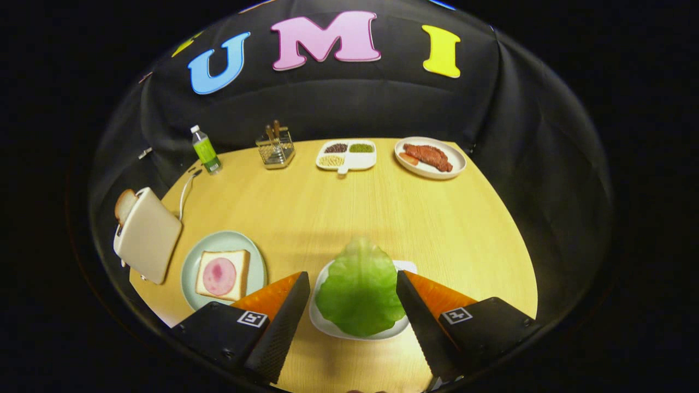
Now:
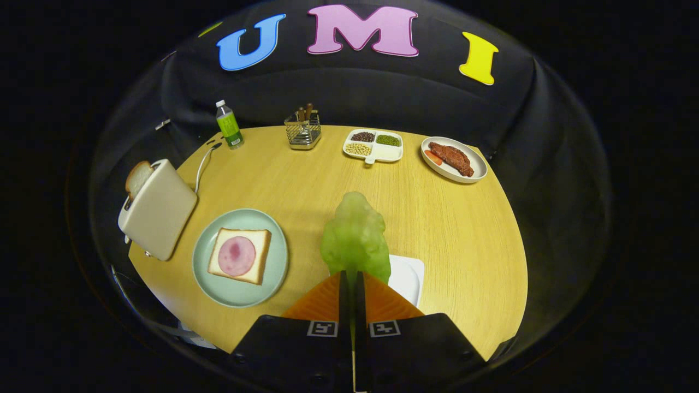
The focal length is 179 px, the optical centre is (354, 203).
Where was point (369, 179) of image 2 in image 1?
[344, 189]
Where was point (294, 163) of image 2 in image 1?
[269, 183]
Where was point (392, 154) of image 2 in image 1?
[366, 161]
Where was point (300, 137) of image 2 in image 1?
[274, 156]
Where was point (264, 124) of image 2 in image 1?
[240, 147]
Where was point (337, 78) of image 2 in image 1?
[303, 93]
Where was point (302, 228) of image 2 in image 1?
[280, 245]
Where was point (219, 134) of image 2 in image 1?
[198, 161]
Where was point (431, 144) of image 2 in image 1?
[405, 145]
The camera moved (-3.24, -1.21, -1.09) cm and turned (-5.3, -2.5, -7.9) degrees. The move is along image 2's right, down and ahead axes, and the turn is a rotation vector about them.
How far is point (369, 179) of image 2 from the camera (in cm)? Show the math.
Match in image 1: (344, 189)
Lens distortion: small
Without the rotation = (344, 189) rotated by (5.3, 2.5, 7.9) degrees = (355, 172)
Disparity in x = 355 - 369 = -14 px
Pixels from centre = 355 - 354 = 1 px
Depth = (focal length * move right - pixels from centre * move ahead) / disparity = (179 * (-3.24) - 1 * (-1.09)) / (-14) = (-579.96 - (-1.09)) / (-14) = -578.87 / (-14) = 41.3 cm
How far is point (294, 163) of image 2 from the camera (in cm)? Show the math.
Match in image 1: (269, 183)
Lens distortion: too large to triangulate
Depth by eye ≈ 44.9 cm
